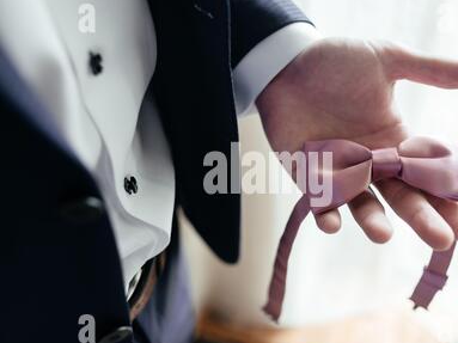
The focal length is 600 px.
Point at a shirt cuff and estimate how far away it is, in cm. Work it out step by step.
Position in the image: (269, 62)
Opposite edges: (234, 104), (307, 23)
Size in the image = √((307 − 234)² + (104 − 23)²) = 109 px
Real size ≈ 7.5 cm
Distance from the camera = focal length × real size ÷ size in the image = 600 × 7.5 ÷ 109 = 41.3 cm
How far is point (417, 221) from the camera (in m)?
0.364
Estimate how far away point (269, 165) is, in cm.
56.8
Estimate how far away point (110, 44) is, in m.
0.356
